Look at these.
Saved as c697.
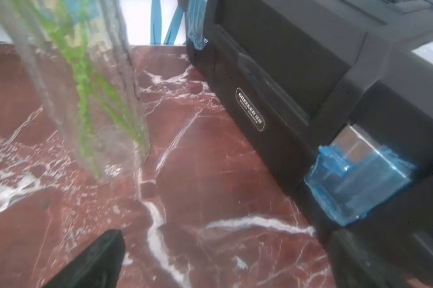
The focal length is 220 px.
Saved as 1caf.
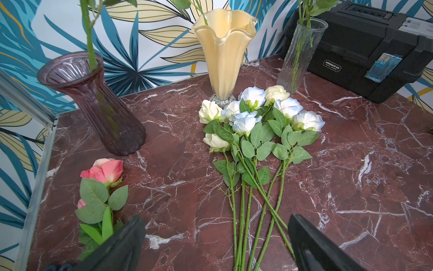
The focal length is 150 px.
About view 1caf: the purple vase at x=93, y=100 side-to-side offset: 228 mm left.
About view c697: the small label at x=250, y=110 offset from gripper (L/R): 29 mm right.
